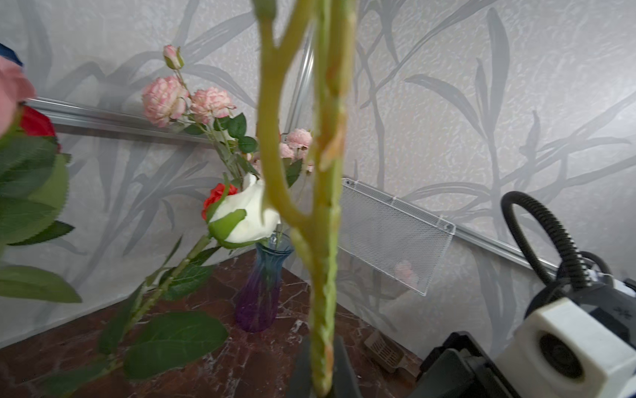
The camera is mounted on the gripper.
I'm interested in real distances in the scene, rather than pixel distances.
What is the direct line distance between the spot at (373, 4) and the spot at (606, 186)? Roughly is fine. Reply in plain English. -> Around 74 cm, point to point.
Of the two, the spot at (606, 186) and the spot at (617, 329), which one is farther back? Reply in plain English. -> The farther one is the spot at (606, 186).
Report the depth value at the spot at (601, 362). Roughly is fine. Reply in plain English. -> It's roughly 10 cm from the lens.
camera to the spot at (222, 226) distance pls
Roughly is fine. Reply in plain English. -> Estimated at 19 cm.
